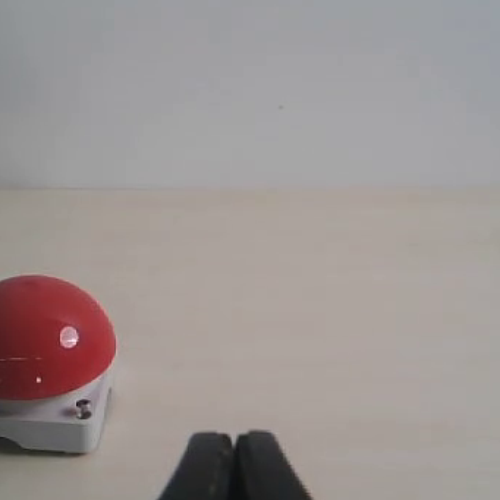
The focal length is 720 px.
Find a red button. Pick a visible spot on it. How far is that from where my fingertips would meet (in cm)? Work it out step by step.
Where the fingertips would meet: at (226, 476), depth ≈ 12.0 cm
Red button: at (31, 337), depth ≈ 35.5 cm
Ahead = object depth − fingertip depth = 35.5 − 12.0 = 23.5 cm
Right of the fingertips ≈ -9.7 cm
Down from the fingertips ≈ -0.5 cm
Straight-line distance = √(ahead² + right² + down²) = √(23.5² + (-9.7)² + (-0.5)²) = 25.4 cm
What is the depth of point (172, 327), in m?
0.501
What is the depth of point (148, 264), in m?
0.576
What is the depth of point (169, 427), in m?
0.416
